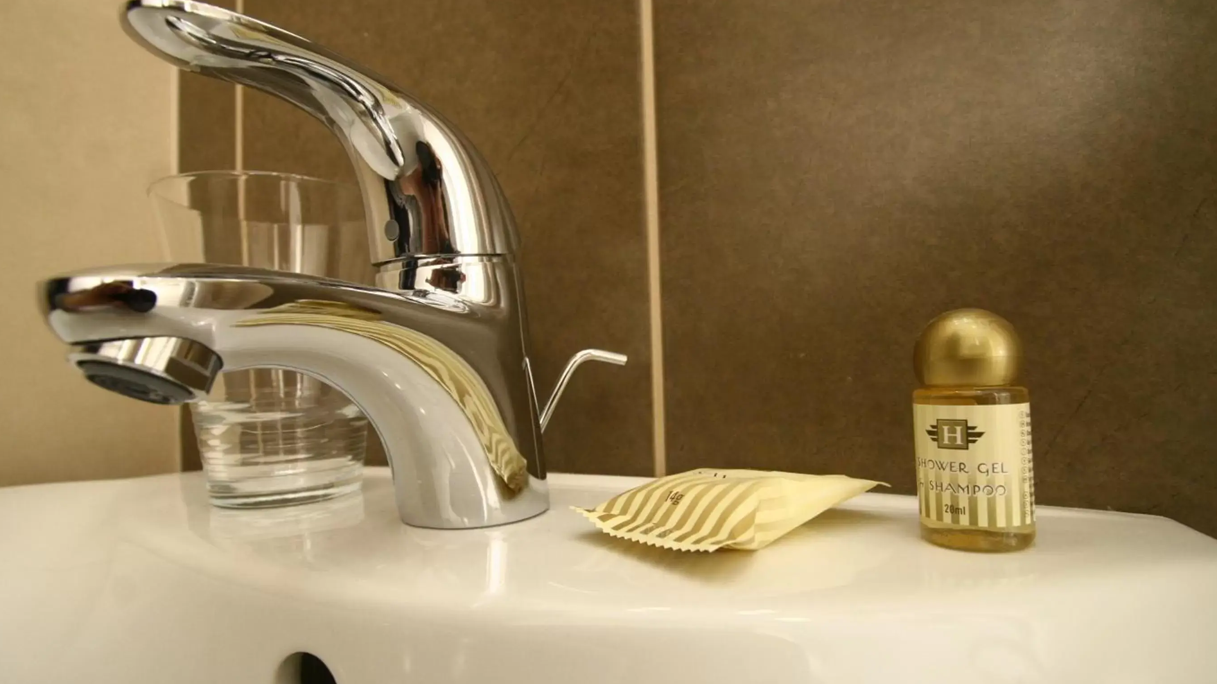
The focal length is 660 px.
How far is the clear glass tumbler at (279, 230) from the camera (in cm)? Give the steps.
Edges: (248, 170), (309, 503)
True span: about 20.3 cm
Span in the image = sqrt((309 - 248)^2 + (503 - 170)^2) = 339 px
Depth = focal length * true span / span in the image = 660 * 20.3 / 339 = 39.5 cm
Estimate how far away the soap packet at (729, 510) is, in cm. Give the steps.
Edges: (578, 510), (880, 483)
True span: about 12.1 cm
Span in the image = sqrt((880 - 578)^2 + (510 - 483)^2) = 303 px
Depth = focal length * true span / span in the image = 660 * 12.1 / 303 = 26.4 cm
